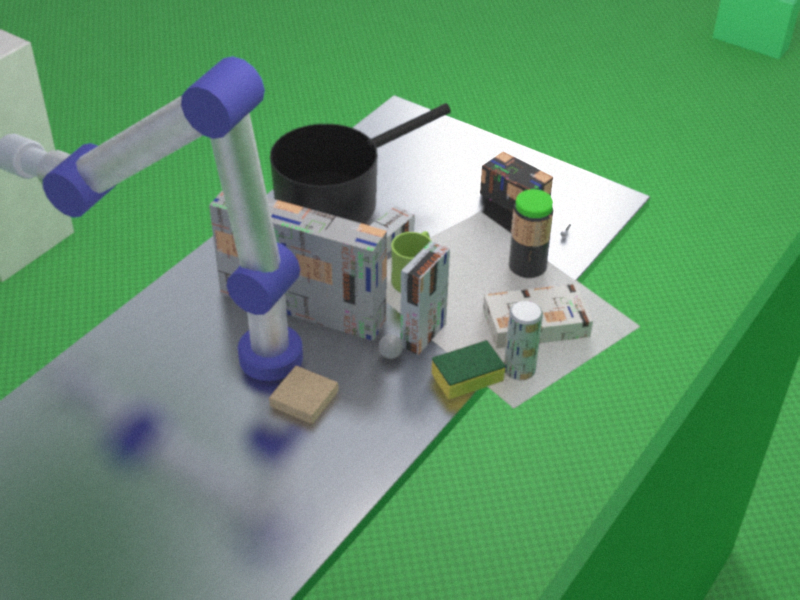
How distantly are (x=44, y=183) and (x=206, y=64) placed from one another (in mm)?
2592

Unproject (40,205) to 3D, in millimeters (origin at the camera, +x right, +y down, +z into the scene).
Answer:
(-1039, -273, 3393)

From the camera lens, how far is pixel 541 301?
2.00 m

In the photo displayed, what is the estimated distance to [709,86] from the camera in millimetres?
4201

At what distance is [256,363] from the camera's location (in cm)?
188.6

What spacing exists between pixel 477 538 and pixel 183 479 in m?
1.16

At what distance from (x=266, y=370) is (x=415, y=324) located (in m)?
0.25

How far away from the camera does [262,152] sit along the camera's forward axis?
387.7 cm

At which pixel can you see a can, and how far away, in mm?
(523, 340), 1844 mm

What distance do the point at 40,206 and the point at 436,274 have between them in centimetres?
188.2

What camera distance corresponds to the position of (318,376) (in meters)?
1.89

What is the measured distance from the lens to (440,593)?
2643 millimetres

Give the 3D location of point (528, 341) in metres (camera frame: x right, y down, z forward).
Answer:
(0.202, 0.065, 1.846)

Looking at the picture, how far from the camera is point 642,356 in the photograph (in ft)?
10.50

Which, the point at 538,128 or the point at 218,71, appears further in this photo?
the point at 538,128

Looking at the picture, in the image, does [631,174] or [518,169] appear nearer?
[518,169]

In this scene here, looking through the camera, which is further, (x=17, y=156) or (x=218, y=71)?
(x=17, y=156)

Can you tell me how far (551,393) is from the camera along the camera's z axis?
3.10m
